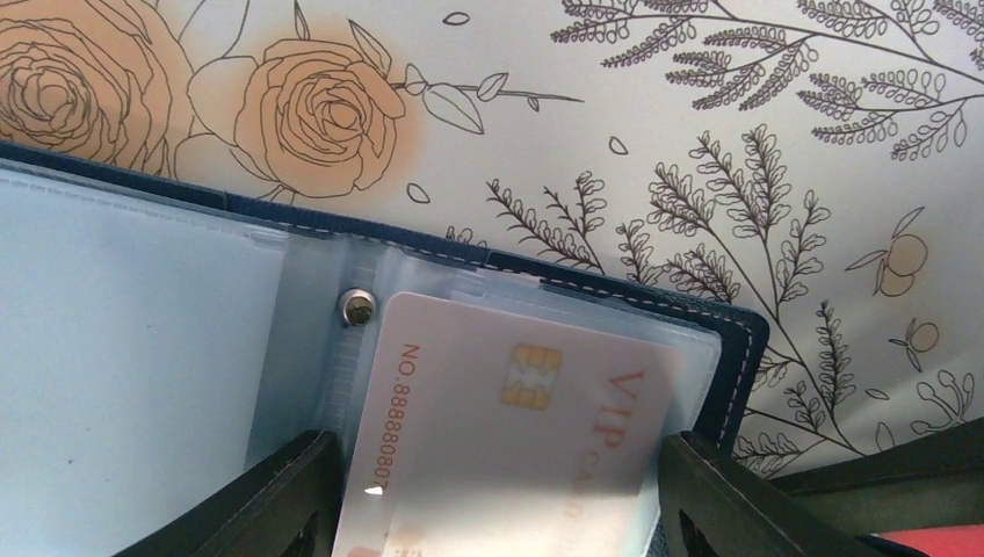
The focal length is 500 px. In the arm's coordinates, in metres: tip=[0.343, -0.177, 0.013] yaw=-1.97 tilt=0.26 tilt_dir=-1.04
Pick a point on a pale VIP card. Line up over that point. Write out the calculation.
Pale VIP card: pixel (518, 403)
Going straight down, the gripper lands at: (503, 458)
Offset right in the image: about 0.002 m
Offset up in the image: about 0.014 m
Image right, in the arm's axes = (cos(yaw), sin(yaw)) = (cos(-1.97), sin(-1.97)) = (-0.389, -0.921)
Image up, in the arm's axes = (-sin(yaw), cos(yaw)) = (0.921, -0.389)
Move = offset right * image right + offset up * image up = 0.002 * (-0.389, -0.921) + 0.014 * (0.921, -0.389) = (0.012, -0.007) m
Goal = tip + move = (0.343, -0.177) + (0.012, -0.007) = (0.355, -0.184) m
Distance to move = sqrt(0.012^2 + (-0.007)^2) = 0.014 m
Lined up before moving (within 0.02 m)? 0.014 < 0.02, so yes
